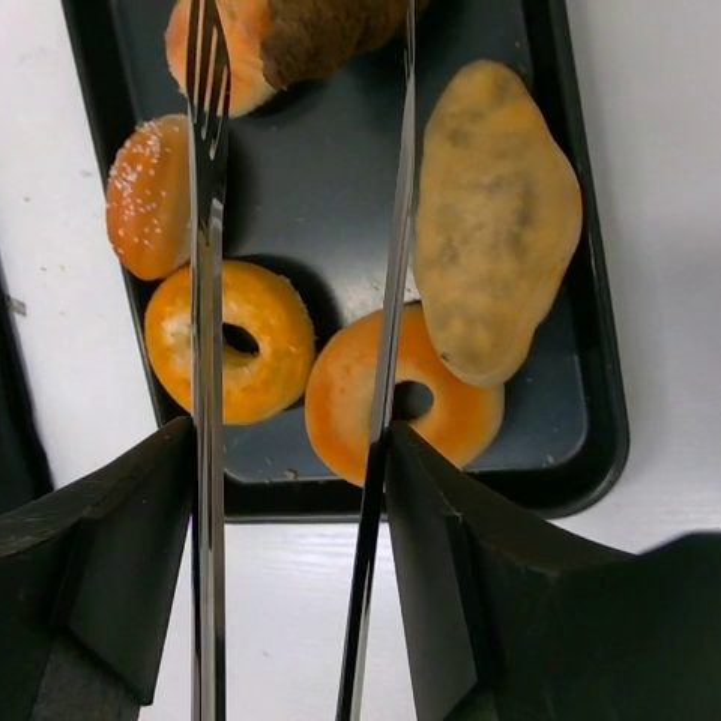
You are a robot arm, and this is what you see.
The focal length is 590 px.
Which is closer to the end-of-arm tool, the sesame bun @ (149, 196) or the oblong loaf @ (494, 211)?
The oblong loaf.
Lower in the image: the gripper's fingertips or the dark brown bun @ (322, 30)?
The gripper's fingertips.
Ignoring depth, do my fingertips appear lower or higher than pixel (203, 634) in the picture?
Higher.
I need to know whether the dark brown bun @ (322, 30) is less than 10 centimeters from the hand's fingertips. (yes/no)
No.
